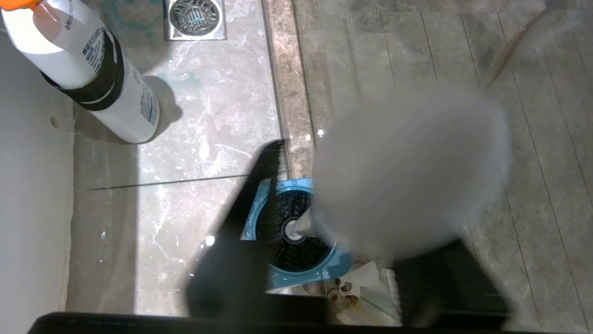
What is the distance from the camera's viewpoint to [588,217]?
531mm

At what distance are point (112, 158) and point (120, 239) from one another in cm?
11.7

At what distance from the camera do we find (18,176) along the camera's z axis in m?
0.340

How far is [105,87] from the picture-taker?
0.314 metres

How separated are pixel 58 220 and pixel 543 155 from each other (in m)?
0.779

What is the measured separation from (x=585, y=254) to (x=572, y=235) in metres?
0.035

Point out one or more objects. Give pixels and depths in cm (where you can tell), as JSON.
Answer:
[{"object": "toilet brush", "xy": [409, 171]}, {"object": "floor drain", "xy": [195, 13], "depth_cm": 52.4}, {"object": "white spray bottle", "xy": [90, 76], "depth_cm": 29.0}]

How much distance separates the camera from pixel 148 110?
1.375 feet

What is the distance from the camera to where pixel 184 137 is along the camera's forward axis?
1.556 ft

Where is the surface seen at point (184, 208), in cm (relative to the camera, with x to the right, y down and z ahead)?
(-16.3, 6.1, 45.2)

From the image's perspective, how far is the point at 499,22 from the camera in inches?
23.85

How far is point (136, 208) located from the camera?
442 millimetres

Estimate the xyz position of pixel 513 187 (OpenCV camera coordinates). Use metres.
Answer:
(0.379, 0.035, 0.528)

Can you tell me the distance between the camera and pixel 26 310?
0.340 metres

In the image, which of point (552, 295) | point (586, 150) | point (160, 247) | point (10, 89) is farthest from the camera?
point (586, 150)

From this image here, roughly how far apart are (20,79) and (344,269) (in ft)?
1.395

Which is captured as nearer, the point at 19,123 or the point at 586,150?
the point at 19,123

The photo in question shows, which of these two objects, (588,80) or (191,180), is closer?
(191,180)
